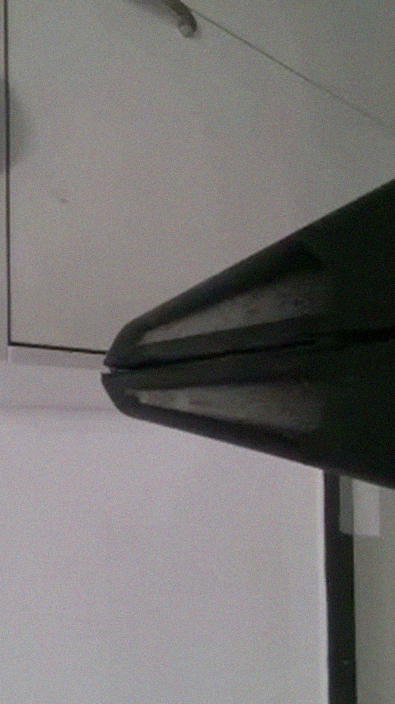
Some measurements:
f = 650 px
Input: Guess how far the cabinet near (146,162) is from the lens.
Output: About 0.391 meters.
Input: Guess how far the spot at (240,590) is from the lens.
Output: About 0.757 meters.
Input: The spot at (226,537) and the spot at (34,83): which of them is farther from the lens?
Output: The spot at (226,537).
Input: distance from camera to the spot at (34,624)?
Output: About 0.566 meters.
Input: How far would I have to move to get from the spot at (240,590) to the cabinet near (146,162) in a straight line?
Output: About 0.552 meters.
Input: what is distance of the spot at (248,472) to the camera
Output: About 0.795 meters.
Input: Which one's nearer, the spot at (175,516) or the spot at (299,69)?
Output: The spot at (299,69).
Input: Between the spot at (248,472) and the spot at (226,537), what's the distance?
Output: About 0.088 meters.
